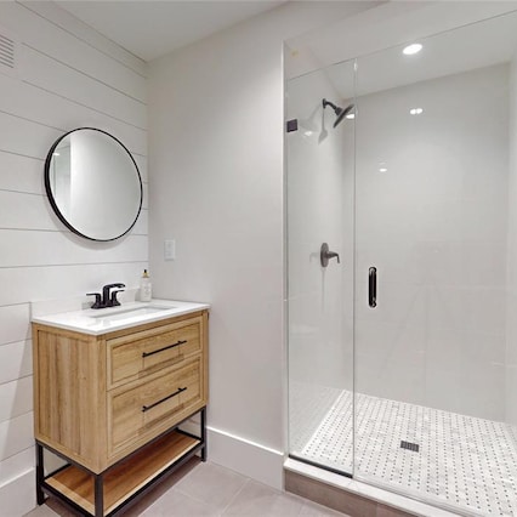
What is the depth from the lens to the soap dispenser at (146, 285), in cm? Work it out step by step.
Edges: (145, 268), (145, 301)
Actual size across the view ≈ 21.4 cm
Size in the image = 301 − 268 = 33 px
Focal length ≈ 330 px
Distance from the camera = focal length × actual size ÷ size in the image = 330 × 21.4 ÷ 33 = 214.0 cm
